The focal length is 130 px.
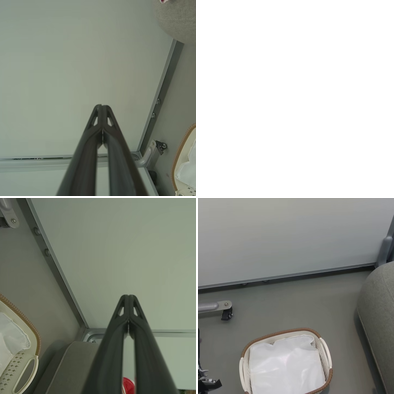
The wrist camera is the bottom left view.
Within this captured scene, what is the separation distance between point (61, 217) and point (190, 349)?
0.998 m

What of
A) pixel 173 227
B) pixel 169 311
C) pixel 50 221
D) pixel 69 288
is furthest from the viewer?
pixel 69 288

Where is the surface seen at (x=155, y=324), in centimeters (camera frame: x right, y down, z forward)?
(34.3, 17.1, 75.3)

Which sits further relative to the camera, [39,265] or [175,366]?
[175,366]

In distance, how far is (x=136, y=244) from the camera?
1.670 feet

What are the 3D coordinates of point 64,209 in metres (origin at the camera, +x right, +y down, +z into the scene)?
(-0.124, -0.329, 0.517)

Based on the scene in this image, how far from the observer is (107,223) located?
19.71 inches

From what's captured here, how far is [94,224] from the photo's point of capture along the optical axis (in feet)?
1.701

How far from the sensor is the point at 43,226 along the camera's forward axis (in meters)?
0.588

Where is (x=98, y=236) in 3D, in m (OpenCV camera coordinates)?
(0.001, -0.243, 0.540)

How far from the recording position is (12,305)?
395mm

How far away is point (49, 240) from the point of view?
0.619 meters

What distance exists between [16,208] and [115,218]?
0.400 m

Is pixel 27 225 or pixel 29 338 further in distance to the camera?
pixel 27 225

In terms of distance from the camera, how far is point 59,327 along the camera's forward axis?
79.0 cm

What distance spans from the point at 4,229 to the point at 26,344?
1.370 ft

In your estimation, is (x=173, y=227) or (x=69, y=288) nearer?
(x=173, y=227)

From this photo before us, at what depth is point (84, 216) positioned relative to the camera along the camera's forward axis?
0.511 metres

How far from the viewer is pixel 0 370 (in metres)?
0.458

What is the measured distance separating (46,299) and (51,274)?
0.456 ft

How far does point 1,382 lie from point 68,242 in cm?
54.0

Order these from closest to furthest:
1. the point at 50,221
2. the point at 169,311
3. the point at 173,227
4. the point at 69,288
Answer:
the point at 173,227 → the point at 50,221 → the point at 169,311 → the point at 69,288

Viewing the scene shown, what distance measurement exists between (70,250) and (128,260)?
0.264m
